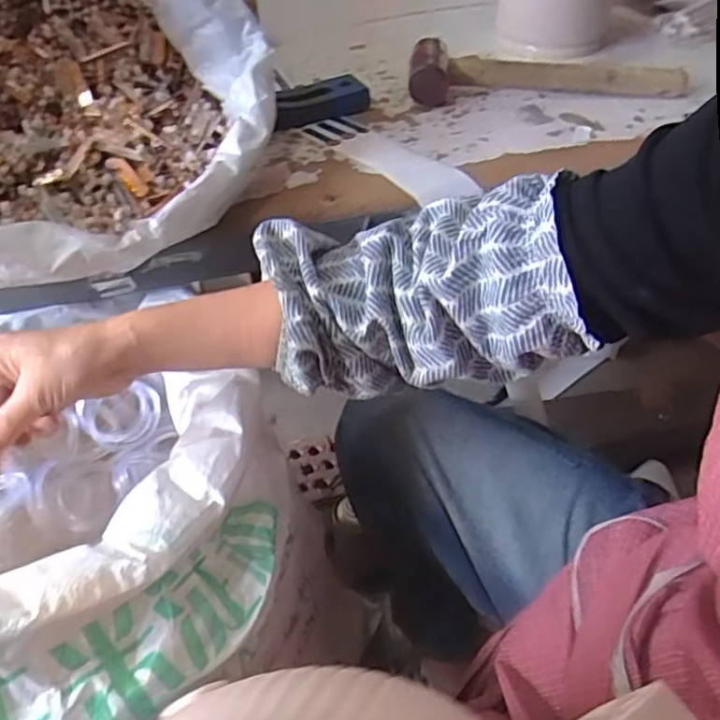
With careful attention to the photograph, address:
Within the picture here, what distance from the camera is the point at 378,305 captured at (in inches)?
15.22

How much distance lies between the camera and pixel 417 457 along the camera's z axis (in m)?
0.568

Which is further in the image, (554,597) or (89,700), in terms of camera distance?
(554,597)

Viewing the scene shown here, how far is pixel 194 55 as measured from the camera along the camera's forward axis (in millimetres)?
591

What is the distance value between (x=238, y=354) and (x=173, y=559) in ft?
0.452

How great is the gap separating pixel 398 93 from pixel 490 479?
45.9 cm

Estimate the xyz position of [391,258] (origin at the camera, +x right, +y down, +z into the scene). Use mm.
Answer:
(19, -63, 396)

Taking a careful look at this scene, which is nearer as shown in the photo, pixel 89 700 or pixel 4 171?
pixel 89 700

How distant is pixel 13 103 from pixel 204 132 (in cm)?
17.1

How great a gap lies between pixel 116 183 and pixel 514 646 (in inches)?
18.70

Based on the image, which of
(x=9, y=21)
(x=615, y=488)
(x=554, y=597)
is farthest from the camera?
(x=9, y=21)

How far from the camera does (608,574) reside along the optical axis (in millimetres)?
434

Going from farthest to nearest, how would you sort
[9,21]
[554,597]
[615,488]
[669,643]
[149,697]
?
[9,21], [615,488], [554,597], [149,697], [669,643]

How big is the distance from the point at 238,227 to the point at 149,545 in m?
0.268

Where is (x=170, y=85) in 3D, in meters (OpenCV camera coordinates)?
(-0.181, -0.262, 0.611)

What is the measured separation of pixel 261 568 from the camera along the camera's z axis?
478mm

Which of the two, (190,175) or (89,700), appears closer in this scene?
(89,700)

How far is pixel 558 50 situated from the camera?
83.2 centimetres

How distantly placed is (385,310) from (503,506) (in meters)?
0.226

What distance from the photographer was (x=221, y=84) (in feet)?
1.942

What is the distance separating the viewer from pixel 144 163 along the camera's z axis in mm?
530

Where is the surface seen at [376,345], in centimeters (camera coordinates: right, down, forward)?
(1.0, -0.9, 40.1)

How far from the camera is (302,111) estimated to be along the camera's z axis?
2.215 ft
